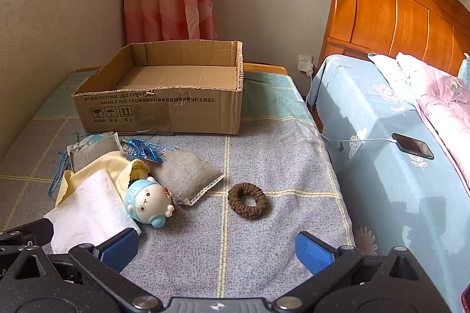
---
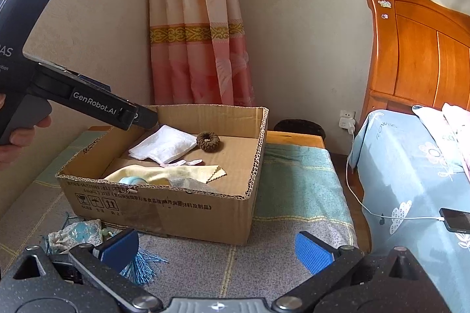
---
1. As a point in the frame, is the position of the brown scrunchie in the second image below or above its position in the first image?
above
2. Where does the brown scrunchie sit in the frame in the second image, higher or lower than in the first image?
higher
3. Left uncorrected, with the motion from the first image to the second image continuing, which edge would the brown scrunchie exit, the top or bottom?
top
